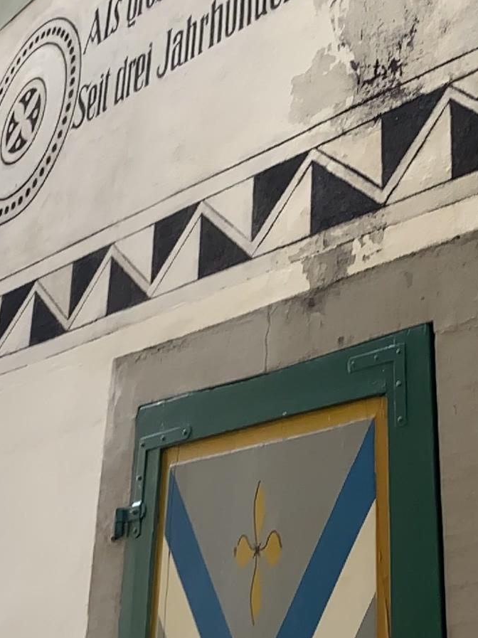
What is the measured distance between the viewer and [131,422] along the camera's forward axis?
9.26 ft

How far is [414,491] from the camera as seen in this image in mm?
2006

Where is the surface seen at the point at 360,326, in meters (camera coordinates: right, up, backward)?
(0.24, -0.01, -2.23)

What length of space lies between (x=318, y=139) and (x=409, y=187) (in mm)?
335

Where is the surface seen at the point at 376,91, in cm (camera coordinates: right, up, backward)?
(28, 47, -231)

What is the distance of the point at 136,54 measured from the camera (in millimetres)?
3203

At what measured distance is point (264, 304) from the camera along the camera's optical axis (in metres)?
2.49

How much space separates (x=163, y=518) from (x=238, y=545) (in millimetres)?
243

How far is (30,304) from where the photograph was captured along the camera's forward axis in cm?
337

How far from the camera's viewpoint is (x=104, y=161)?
3.22m

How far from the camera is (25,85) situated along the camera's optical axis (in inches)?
151

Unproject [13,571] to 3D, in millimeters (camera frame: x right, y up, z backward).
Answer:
(-565, -631, -3067)

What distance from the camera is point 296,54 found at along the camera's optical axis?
8.46 ft

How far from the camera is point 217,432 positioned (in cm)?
253
